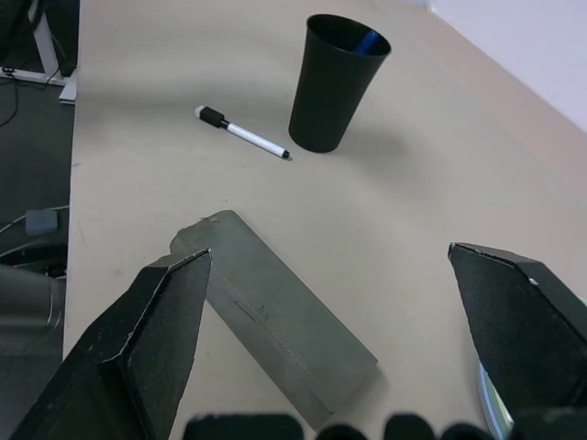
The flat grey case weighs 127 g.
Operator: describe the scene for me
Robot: A pale tabletop seen from the gripper, with a dark finger on each side. A flat grey case lies in the middle, with a white and black marker and a black cup holding something blue further back. Part of a rimmed object shows behind the right finger, and a dark floor with cables is visible on the left.
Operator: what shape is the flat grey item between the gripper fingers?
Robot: Long rectangle
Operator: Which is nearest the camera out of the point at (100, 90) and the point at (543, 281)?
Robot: The point at (543, 281)
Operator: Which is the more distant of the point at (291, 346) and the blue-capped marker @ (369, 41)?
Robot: The blue-capped marker @ (369, 41)
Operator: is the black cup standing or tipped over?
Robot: Standing upright
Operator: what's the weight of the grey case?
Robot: 127 g
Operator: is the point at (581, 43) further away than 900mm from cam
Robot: No
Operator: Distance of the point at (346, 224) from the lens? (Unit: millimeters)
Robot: 323mm
